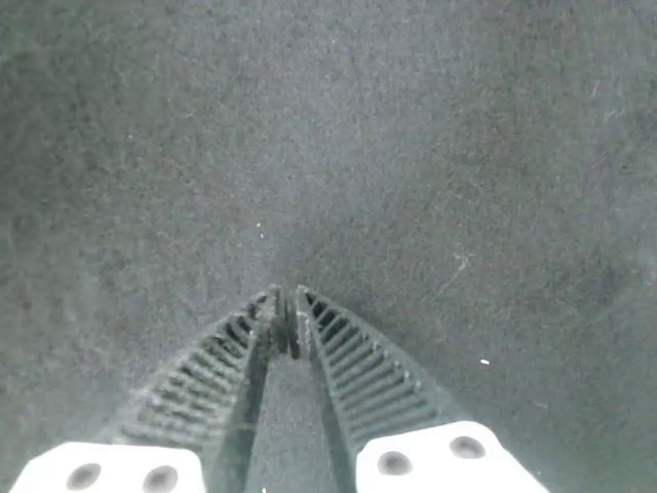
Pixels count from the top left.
1. Would you say the surface at x=300, y=107 or the surface at x=219, y=372 is farther from the camera?
That would be the surface at x=300, y=107.
2. Which is the more distant of the surface at x=532, y=262 and the surface at x=231, y=428?
The more distant is the surface at x=532, y=262.
3. What's the distance between the surface at x=346, y=352 and the surface at x=422, y=59?
About 8.4 cm apart.
4. Could you tell me how far apart the surface at x=532, y=262 and the surface at x=303, y=469 really are?
My estimate is 9.0 cm.
5. Which object, the surface at x=422, y=59 or the surface at x=346, y=352, has more distance to the camera?
Looks like the surface at x=422, y=59.
6. Guess how far the surface at x=303, y=469 is from the lens.
Estimated at 13.5 cm.
7. I need the actual distance from the surface at x=300, y=107 to the surface at x=231, y=428, not the on-screen one.
My estimate is 8.4 cm.
